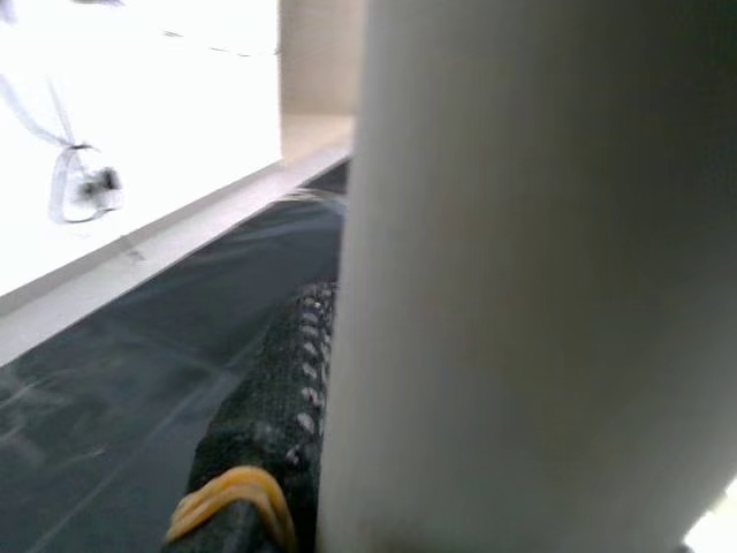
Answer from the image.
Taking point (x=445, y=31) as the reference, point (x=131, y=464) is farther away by 250 millimetres.
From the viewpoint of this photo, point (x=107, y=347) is 382 millimetres away.
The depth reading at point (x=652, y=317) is 49 millimetres.
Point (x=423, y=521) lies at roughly 63 millimetres from the camera.
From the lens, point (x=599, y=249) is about 49 millimetres away.
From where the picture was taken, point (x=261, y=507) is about 62 millimetres away.
